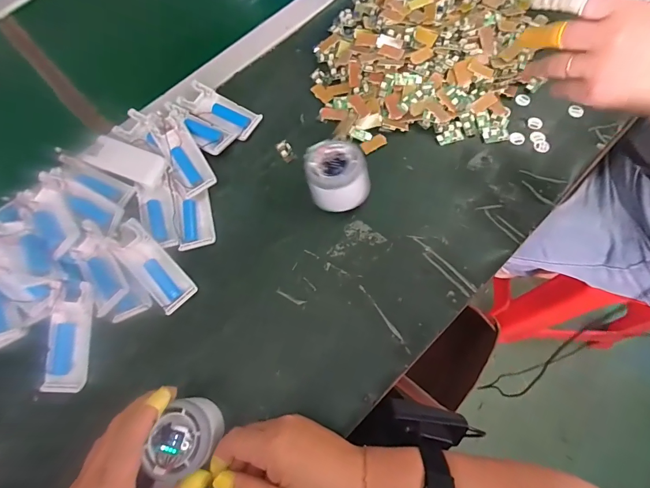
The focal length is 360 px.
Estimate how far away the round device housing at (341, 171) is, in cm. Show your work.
Edge pixels: (334, 139), (334, 212)
True span ≈ 8.0 cm
Span in the image = 212 - 139 = 73 px
Depth = focal length · true span / span in the image = 360 · 8.0 / 73 = 39.5 cm
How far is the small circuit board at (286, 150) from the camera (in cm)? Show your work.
Edge pixels: (280, 141), (291, 161)
True span ≈ 2.7 cm
Span in the image = √((291 - 280)² + (161 - 141)²) = 23 px
Depth = focal length · true span / span in the image = 360 · 2.7 / 23 = 42.3 cm
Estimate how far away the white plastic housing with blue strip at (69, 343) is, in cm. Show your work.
Edge pixels: (78, 281), (61, 392)
True span ≈ 11.3 cm
Span in the image = √((78 - 61)² + (392 - 281)²) = 112 px
Depth = focal length · true span / span in the image = 360 · 11.3 / 112 = 36.3 cm
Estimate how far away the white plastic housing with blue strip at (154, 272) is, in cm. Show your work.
Edge pixels: (119, 229), (184, 303)
True span ≈ 10.4 cm
Span in the image = √((184 - 119)² + (303 - 229)²) = 98 px
Depth = focal length · true span / span in the image = 360 · 10.4 / 98 = 38.2 cm
